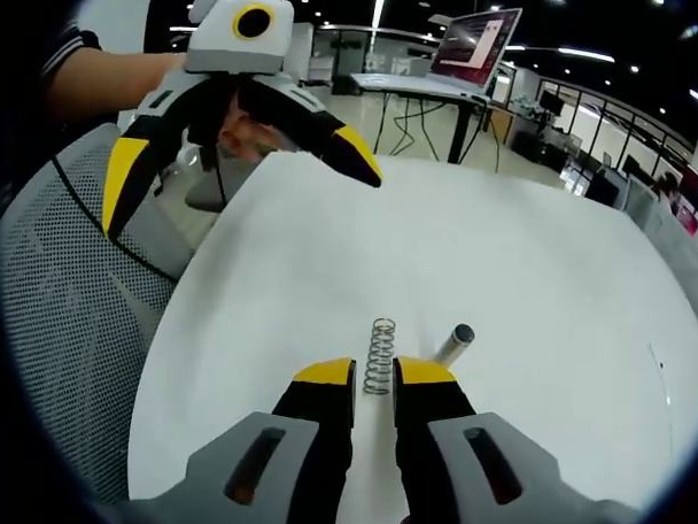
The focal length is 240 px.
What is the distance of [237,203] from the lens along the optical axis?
283 millimetres

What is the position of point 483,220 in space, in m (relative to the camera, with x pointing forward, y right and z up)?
(0.285, 0.179, 0.055)

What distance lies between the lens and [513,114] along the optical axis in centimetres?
328.3

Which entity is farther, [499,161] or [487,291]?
[499,161]

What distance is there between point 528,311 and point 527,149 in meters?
5.217

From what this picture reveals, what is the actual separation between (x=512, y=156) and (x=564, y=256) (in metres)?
4.601

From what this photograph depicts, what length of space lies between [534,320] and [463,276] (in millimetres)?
84

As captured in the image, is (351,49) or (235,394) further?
(351,49)

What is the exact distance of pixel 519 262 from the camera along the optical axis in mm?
227

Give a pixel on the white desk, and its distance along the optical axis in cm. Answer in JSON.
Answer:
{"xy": [505, 269], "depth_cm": 21.8}

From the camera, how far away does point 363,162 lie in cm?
14.9

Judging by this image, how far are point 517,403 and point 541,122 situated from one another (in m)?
5.504

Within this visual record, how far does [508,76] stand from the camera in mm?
3430

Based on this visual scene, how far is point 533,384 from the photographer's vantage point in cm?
12.7

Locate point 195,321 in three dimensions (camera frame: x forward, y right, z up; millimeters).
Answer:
(162, -122, -47)

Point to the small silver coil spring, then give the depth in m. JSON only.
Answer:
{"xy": [382, 347], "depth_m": 0.158}

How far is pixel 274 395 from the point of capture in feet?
0.426

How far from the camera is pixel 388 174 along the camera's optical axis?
0.363 meters

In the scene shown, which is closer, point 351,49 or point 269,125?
point 269,125
